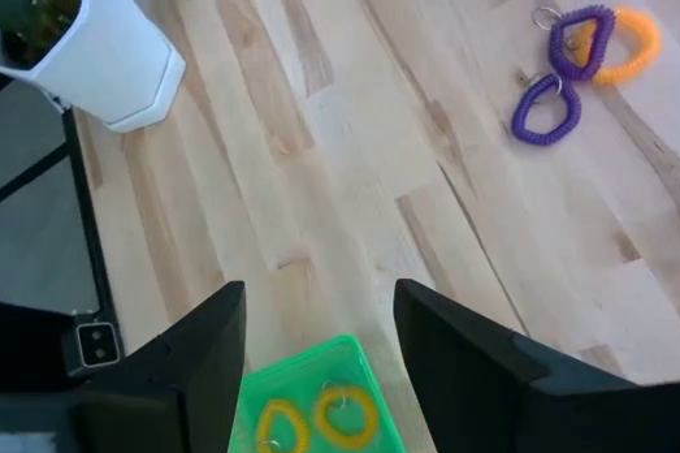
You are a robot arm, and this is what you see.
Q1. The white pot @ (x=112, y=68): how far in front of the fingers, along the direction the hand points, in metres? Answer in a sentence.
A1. The white pot @ (x=112, y=68) lies ahead of the gripper tips, along the gripper axis, by 0.332 metres.

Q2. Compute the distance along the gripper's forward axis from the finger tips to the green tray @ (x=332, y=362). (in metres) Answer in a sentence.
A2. Along the tool axis, the green tray @ (x=332, y=362) sits beyond the tool tip by 0.192 metres.

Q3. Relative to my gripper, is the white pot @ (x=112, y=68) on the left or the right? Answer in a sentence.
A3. With respect to the fingers, the white pot @ (x=112, y=68) is located on the left.

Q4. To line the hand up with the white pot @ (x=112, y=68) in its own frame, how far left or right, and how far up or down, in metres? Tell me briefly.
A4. The gripper should go 0.177 metres left and 0.060 metres up.

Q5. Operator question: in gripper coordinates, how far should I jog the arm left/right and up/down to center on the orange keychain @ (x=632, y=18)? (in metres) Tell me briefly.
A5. Shift 0.239 metres right and 0.093 metres up.

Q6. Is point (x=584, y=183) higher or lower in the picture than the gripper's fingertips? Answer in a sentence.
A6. In the picture, point (x=584, y=183) appears higher than the gripper's fingertips.

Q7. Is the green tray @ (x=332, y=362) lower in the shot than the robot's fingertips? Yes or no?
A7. Yes.

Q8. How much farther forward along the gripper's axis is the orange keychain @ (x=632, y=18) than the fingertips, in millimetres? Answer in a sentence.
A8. The gripper's remaining advance to be level with the orange keychain @ (x=632, y=18) is 242 millimetres.

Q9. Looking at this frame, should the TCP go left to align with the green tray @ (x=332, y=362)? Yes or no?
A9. no

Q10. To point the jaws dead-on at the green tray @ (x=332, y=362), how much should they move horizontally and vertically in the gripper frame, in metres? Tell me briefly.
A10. It's 0.026 metres right and 0.167 metres down.

